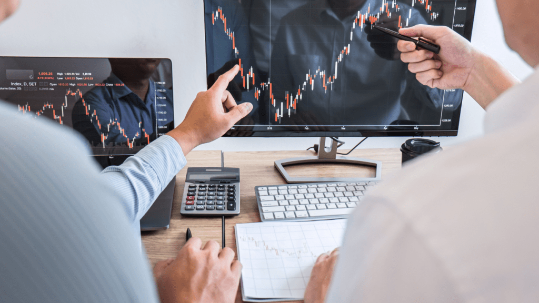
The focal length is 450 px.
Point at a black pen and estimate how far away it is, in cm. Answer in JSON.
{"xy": [407, 38], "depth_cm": 92.2}
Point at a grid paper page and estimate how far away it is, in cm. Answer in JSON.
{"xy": [283, 255], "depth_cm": 73.6}
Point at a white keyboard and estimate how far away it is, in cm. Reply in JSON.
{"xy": [309, 201], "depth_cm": 89.6}
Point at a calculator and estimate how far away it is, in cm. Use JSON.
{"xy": [211, 192], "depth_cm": 92.2}
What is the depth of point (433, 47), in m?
0.926
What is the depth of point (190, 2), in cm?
120.5
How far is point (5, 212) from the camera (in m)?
0.390
